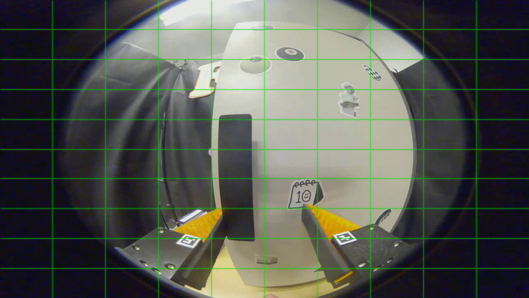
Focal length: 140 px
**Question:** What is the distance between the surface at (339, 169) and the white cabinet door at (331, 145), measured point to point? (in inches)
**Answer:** 1.4 in

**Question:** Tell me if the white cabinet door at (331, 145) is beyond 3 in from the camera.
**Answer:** yes

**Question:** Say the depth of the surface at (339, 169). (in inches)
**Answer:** 6.0 in

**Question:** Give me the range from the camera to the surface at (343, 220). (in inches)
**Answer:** 3.8 in

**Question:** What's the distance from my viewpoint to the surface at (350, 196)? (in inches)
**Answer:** 6.0 in

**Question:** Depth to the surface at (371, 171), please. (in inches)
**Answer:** 6.1 in

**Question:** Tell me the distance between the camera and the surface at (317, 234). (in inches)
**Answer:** 3.5 in

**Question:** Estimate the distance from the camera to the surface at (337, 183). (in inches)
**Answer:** 5.9 in

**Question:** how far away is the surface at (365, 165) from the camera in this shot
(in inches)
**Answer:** 6.1 in

